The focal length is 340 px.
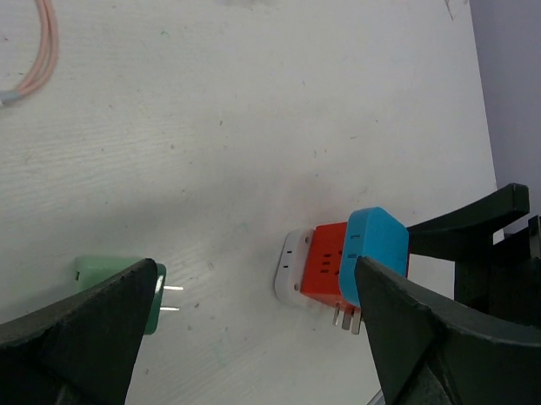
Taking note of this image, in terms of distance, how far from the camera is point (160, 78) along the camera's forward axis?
22.7cm

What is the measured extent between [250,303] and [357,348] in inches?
5.89

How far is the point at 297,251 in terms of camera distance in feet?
0.905

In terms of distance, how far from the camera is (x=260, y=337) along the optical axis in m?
0.268

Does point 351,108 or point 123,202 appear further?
point 351,108

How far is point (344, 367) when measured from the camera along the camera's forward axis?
33.0 centimetres

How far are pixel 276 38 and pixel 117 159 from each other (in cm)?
17.4

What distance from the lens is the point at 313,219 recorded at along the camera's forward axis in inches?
12.28

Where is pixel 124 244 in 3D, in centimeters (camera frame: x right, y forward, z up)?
(-8.9, 20.8, -2.6)

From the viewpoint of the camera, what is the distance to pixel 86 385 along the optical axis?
0.300 ft

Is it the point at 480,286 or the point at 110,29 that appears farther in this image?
the point at 480,286

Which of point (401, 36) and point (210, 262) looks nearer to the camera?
point (210, 262)

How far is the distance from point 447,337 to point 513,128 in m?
0.710

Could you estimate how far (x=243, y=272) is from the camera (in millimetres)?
261

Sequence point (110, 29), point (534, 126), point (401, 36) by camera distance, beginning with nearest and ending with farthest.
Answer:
1. point (110, 29)
2. point (401, 36)
3. point (534, 126)

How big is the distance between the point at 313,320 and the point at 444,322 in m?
0.242

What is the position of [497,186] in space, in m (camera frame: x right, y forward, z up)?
(0.452, 0.664, 0.032)

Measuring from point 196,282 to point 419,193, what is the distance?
1.067 feet

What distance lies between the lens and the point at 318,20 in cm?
32.9

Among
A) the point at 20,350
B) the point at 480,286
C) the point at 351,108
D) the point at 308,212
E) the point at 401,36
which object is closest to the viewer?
the point at 20,350

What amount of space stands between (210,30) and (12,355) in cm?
24.5

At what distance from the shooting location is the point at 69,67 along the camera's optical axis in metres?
0.194

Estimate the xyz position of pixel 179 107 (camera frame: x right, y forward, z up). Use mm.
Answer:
(-63, 235, 66)
